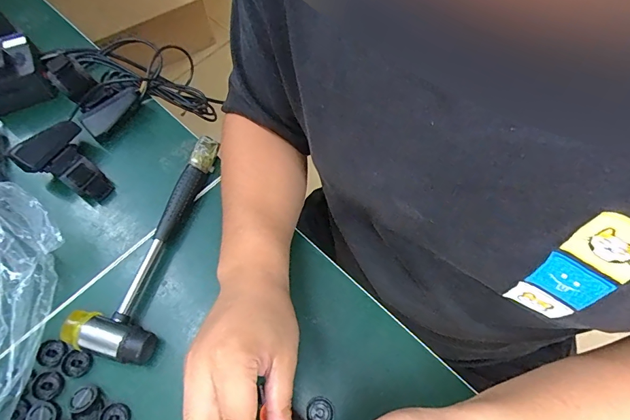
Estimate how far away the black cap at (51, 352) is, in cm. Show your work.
Edge pixels: (37, 351), (68, 351)
True size ≈ 3.0 cm
Apparent size = 68 - 37 = 31 px
Focal length ≈ 380 px
Depth = focal length · true size / apparent size = 380 · 3.0 / 31 = 36.8 cm
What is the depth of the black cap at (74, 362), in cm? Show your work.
Edge pixels: (61, 364), (92, 364)
True size ≈ 3.0 cm
Apparent size = 92 - 61 = 31 px
Depth = focal length · true size / apparent size = 380 · 3.0 / 31 = 36.8 cm
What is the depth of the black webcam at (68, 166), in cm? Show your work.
Edge pixels: (53, 124), (99, 203)
True size ≈ 10.1 cm
Apparent size = √((99 - 53)² + (203 - 124)²) = 91 px
Depth = focal length · true size / apparent size = 380 · 10.1 / 91 = 42.2 cm
